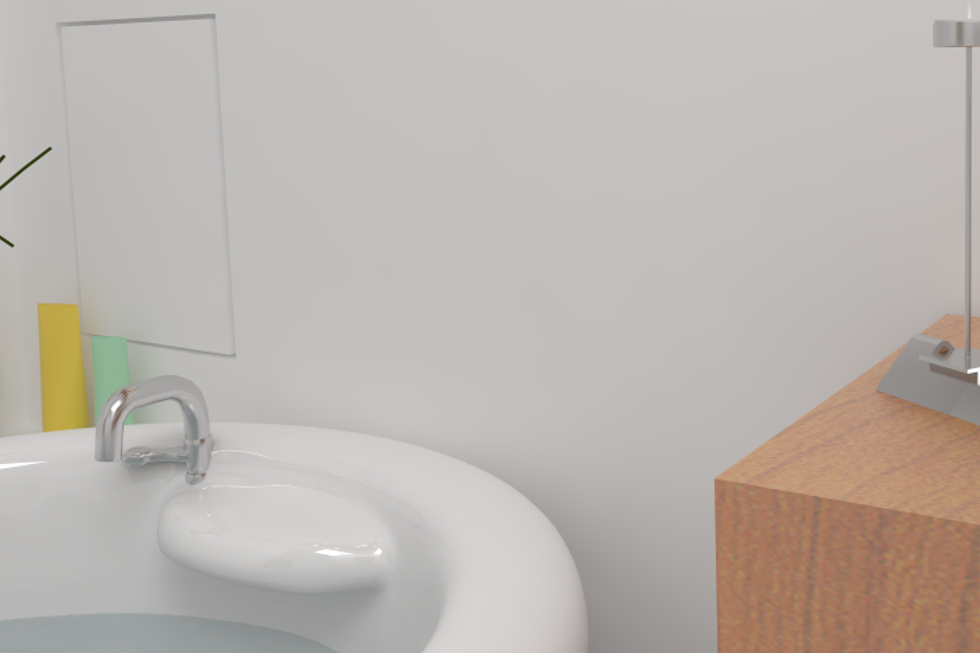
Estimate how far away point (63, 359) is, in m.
1.28
